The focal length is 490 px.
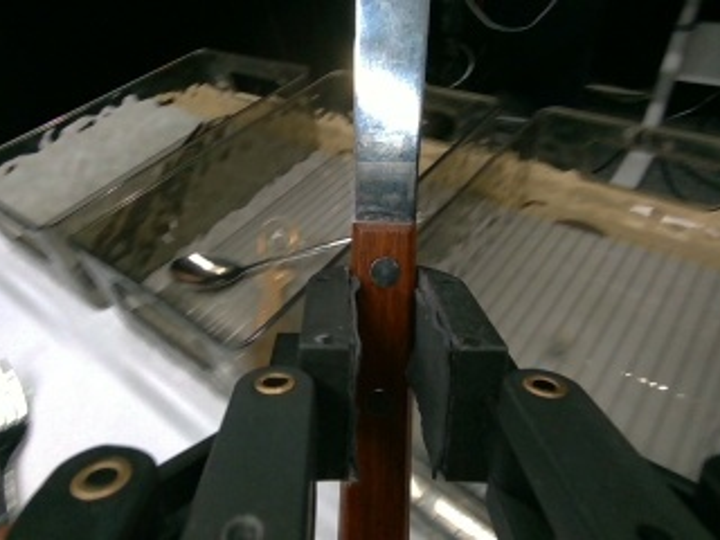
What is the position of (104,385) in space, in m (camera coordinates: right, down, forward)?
(-0.158, 0.071, 0.292)

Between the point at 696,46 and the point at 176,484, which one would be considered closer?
the point at 176,484

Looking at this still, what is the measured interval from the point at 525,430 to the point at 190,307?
30.7 centimetres

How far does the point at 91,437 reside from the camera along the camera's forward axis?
0.267 metres

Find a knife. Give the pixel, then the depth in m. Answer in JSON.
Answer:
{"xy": [385, 257], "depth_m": 0.094}

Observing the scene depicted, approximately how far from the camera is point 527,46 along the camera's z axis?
1418 mm

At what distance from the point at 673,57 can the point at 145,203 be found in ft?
4.802

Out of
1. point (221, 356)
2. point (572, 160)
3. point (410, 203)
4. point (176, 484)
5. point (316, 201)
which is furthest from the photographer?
point (316, 201)

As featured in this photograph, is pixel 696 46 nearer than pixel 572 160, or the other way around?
pixel 572 160

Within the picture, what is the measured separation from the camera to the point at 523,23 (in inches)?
54.01

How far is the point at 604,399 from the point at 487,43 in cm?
150.9

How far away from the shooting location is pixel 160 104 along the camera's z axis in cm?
48.6

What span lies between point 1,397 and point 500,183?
351 mm

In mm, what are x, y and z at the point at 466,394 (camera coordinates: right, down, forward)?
(15, 18, 71)

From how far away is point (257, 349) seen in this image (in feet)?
0.713

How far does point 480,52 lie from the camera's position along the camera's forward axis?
5.155 ft

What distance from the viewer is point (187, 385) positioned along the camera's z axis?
0.940 feet

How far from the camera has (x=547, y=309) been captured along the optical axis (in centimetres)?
30.3
